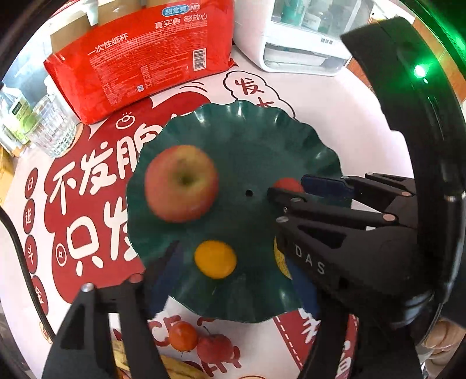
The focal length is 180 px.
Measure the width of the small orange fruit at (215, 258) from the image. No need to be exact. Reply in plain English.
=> A grasp on the small orange fruit at (215, 258) requires a jaw opening of about 0.04 m.
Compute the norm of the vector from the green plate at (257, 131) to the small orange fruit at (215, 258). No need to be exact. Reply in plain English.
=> distance from the green plate at (257, 131) to the small orange fruit at (215, 258) is roughly 0.15 m
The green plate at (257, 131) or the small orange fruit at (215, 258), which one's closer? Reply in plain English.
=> Of the two, the small orange fruit at (215, 258) and the green plate at (257, 131), the one nearest the camera is the small orange fruit.
